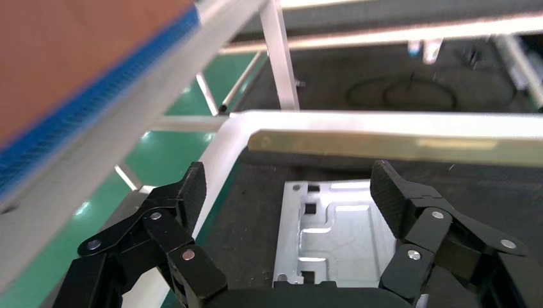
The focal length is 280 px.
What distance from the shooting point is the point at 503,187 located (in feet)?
0.870

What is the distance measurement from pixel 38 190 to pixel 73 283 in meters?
0.089

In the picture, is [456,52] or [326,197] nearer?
[326,197]

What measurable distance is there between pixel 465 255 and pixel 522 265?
17 mm

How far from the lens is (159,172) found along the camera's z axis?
43.41 inches

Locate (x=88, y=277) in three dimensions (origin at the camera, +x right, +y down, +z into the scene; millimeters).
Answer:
(-53, 35, 80)

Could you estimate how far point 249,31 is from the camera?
774 mm

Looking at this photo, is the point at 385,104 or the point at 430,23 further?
the point at 385,104

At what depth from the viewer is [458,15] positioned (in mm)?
618

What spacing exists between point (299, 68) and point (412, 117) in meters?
1.023

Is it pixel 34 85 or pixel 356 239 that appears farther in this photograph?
pixel 356 239

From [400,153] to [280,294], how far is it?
0.972ft

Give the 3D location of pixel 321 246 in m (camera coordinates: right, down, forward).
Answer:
(0.046, 0.084, 0.263)

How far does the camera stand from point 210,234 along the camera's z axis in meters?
0.297

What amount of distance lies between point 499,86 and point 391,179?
1.186 metres

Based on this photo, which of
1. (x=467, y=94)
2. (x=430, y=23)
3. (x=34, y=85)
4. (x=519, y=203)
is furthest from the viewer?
(x=467, y=94)

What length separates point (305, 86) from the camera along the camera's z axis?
124.5cm

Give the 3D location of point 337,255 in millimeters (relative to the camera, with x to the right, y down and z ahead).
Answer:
(60, 90, 254)

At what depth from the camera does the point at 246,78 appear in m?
1.335

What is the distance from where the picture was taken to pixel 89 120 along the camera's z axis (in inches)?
4.75

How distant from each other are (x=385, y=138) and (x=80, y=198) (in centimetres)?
31.6

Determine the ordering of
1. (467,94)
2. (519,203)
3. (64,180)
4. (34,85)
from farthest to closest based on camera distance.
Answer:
(467,94)
(519,203)
(64,180)
(34,85)

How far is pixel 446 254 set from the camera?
0.337 feet
